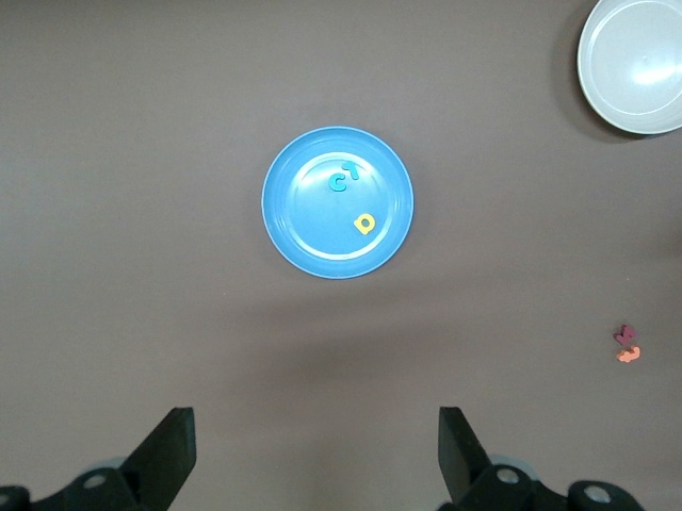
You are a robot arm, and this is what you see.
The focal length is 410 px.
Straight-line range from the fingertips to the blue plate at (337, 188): 16.5 in.
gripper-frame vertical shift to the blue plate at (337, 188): Up by 4.8 in.
